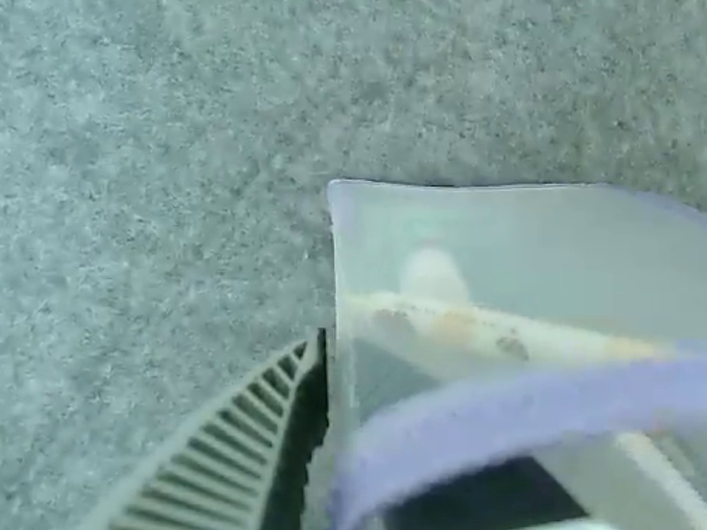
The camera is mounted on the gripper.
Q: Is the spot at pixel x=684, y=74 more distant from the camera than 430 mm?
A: No.
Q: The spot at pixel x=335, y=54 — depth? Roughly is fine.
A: Approximately 232 mm.
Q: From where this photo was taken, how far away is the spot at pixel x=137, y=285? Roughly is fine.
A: Approximately 229 mm.
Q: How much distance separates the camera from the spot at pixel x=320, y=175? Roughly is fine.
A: Approximately 236 mm.
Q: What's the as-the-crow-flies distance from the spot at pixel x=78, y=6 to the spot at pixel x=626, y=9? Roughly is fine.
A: Approximately 204 mm.
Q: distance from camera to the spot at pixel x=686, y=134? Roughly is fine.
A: Approximately 258 mm.
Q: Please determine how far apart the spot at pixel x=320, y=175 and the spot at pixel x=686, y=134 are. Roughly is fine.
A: Approximately 151 mm.
